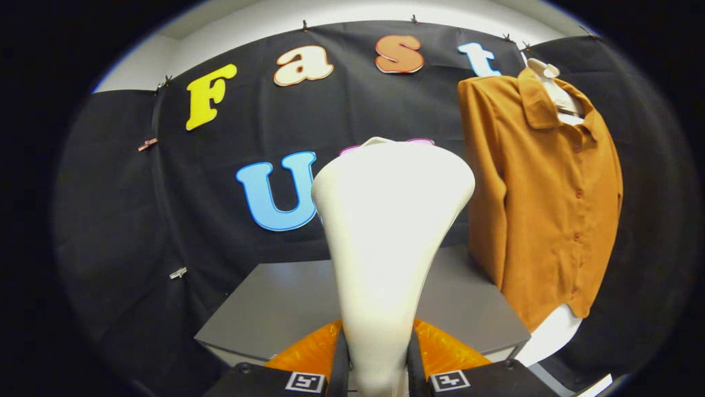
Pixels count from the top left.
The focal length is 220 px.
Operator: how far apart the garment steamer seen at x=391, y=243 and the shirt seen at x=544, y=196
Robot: approximately 33.0 cm
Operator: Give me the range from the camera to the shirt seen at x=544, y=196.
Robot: approximately 26.4 cm
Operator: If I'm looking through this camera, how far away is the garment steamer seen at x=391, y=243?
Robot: approximately 10.9 cm
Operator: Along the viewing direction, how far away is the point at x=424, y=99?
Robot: approximately 77.8 cm
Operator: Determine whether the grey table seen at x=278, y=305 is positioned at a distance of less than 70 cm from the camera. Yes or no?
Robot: yes
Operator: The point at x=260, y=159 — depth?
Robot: approximately 81.7 cm
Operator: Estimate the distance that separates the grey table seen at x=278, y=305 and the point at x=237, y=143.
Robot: approximately 72.9 cm
